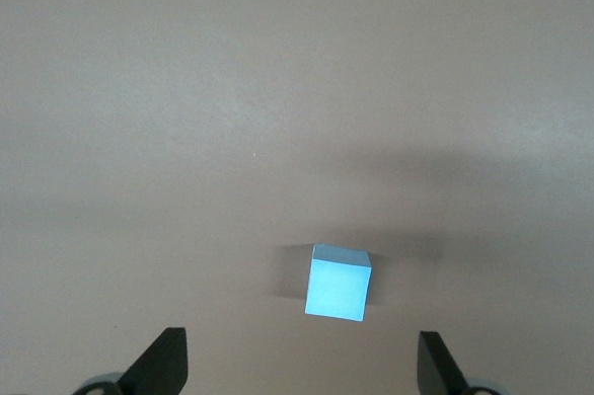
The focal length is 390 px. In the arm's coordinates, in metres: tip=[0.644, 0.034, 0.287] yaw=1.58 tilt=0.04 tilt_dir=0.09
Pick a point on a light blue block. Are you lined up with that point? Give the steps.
Light blue block: at (341, 270)
Where the gripper would land: (317, 226)
Error right in the picture ≈ 0.024 m
Error up in the picture ≈ -0.036 m
Picture right, in the arm's axes = (cos(yaw), sin(yaw)) = (cos(1.58), sin(1.58)) = (-0.009, 1.000)
Picture up, in the arm's axes = (-sin(yaw), cos(yaw)) = (-1.000, -0.009)
Move = error right * picture right + error up * picture up = 0.024 * (-0.009, 1.000) + (-0.036) * (-1.000, -0.009) = (0.036, 0.024) m
New position = tip + move = (0.644, 0.034) + (0.036, 0.024) = (0.680, 0.058) m
Distance to move = sqrt(0.036^2 + 0.024^2) = 0.043 m
Lined up (within 0.02 m)? 0.043 >= 0.02, so no
